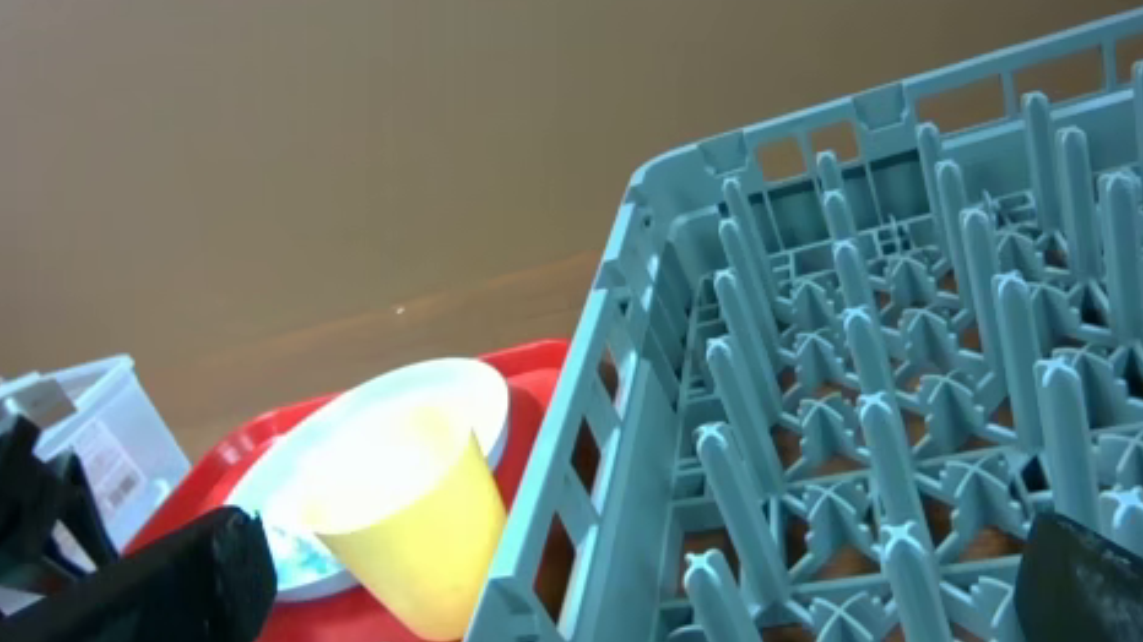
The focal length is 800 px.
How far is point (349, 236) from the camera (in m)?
0.698
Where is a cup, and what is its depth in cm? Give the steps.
Location: (435, 501)
Edge pixels: (354, 573), (483, 452)
Apparent size = √((483 - 354)² + (573 - 452)²) = 177 px
Physical size ≈ 6.7 cm
Distance from the camera = focal length × physical size / apparent size = 800 × 6.7 / 177 = 30.3 cm
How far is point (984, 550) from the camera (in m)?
0.284
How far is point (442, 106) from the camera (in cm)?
63.2
